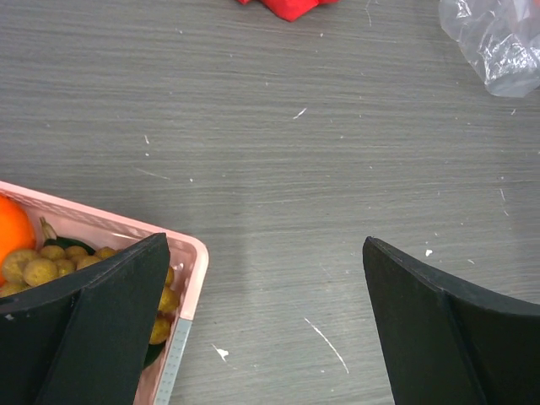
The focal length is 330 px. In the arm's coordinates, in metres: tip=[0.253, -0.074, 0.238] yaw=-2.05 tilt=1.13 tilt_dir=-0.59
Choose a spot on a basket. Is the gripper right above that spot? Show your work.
Basket: at (89, 217)
Going straight down, the gripper lands at: (220, 265)
Gap right in the image ≈ -0.120 m
Gap up in the image ≈ 0.036 m
Image right, in the arm's axes = (cos(yaw), sin(yaw)) = (cos(-2.05), sin(-2.05)) = (-0.461, -0.887)
Image up, in the arm's axes = (-sin(yaw), cos(yaw)) = (0.887, -0.461)
Move = gap right * image right + gap up * image up = -0.120 * (-0.461, -0.887) + 0.036 * (0.887, -0.461) = (0.087, 0.090) m
Goal = tip + move = (0.253, -0.074) + (0.087, 0.090) = (0.340, 0.016) m
Length of the move = sqrt(0.087^2 + 0.090^2) = 0.125 m
Lined up (within 0.02 m)? 0.125 >= 0.02, so no
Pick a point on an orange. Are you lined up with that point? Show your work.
Orange: at (18, 235)
Going straight down, the gripper lands at: (220, 265)
Gap right in the image ≈ -0.175 m
Gap up in the image ≈ 0.018 m
Image right, in the arm's axes = (cos(yaw), sin(yaw)) = (cos(-2.05), sin(-2.05)) = (-0.461, -0.887)
Image up, in the arm's axes = (-sin(yaw), cos(yaw)) = (0.887, -0.461)
Move = gap right * image right + gap up * image up = -0.175 * (-0.461, -0.887) + 0.018 * (0.887, -0.461) = (0.097, 0.147) m
Goal = tip + move = (0.253, -0.074) + (0.097, 0.147) = (0.350, 0.073) m
Length of the move = sqrt(0.097^2 + 0.147^2) = 0.176 m
Lined up (within 0.02 m)? 0.176 >= 0.02, so no
